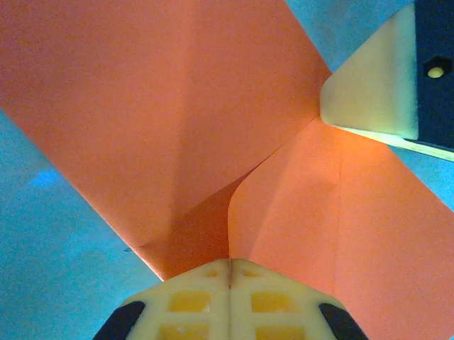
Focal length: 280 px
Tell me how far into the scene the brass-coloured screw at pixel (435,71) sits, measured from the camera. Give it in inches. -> About 2.8 in
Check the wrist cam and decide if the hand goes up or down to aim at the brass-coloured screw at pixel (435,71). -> Up
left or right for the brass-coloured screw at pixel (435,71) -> Right
